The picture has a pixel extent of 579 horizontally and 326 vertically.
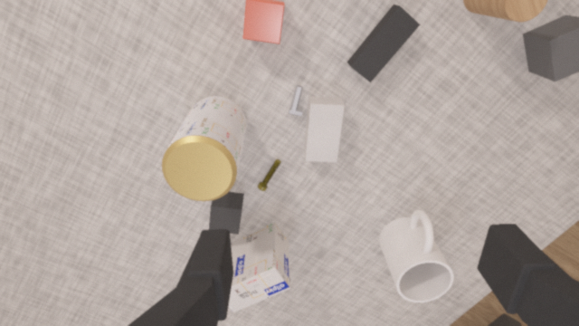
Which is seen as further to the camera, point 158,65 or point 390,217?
point 390,217

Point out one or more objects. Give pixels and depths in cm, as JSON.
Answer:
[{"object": "bolt", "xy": [269, 176], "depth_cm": 45.3}, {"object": "hex key", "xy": [296, 101], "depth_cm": 41.2}, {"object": "cube", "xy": [263, 21], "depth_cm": 34.5}, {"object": "mug", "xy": [412, 252], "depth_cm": 44.1}, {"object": "can", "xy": [206, 150], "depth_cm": 31.1}, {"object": "block", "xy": [383, 43], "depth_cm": 37.1}]

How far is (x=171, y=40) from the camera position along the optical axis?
0.39 metres

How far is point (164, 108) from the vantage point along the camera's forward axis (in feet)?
1.37

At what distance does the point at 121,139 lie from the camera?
434mm

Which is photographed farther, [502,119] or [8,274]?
[8,274]

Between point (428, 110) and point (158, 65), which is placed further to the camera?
point (428, 110)

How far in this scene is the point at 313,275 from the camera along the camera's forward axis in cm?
54.4

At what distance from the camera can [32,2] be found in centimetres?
36.4

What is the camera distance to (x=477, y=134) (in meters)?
0.45

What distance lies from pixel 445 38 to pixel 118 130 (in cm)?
38.4

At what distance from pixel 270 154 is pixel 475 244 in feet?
1.08

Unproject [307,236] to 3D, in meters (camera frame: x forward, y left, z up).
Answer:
(0.510, -0.025, -0.103)

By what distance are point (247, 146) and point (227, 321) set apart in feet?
1.02

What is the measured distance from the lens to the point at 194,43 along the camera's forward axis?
0.39 m

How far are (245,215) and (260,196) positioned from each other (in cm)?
3.5

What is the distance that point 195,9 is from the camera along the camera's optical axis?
372 millimetres

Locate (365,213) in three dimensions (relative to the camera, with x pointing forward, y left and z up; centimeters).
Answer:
(49.5, -10.2, -6.8)
